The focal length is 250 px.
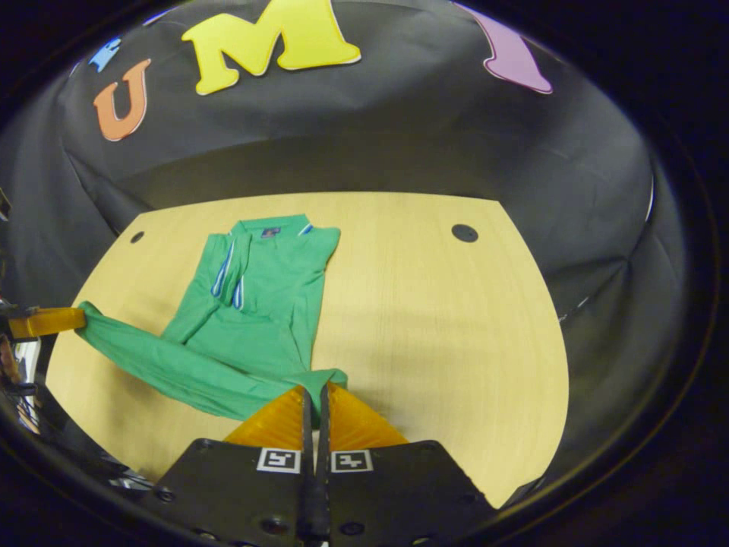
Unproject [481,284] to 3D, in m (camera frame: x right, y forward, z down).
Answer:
(0.193, 0.367, 0.019)

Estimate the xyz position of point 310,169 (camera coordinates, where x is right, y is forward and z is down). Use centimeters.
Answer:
(-10.8, 48.2, -26.3)

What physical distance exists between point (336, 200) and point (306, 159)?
0.414 ft

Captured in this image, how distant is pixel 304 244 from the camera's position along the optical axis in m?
0.42

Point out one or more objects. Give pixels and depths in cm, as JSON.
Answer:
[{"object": "desk", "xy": [439, 319], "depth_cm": 32.6}]

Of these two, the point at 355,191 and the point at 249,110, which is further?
the point at 355,191

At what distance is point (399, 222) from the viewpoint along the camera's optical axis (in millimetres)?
473

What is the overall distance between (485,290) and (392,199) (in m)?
0.31

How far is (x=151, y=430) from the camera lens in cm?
16.7

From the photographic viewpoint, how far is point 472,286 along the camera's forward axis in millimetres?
365

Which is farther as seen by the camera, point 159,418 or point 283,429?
point 159,418

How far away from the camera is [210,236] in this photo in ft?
1.46

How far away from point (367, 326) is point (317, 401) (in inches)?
8.17

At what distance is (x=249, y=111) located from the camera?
33.7 cm

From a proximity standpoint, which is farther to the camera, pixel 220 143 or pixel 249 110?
pixel 220 143

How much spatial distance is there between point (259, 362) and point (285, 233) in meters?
0.28

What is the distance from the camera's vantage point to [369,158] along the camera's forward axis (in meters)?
0.45

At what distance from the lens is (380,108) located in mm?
341
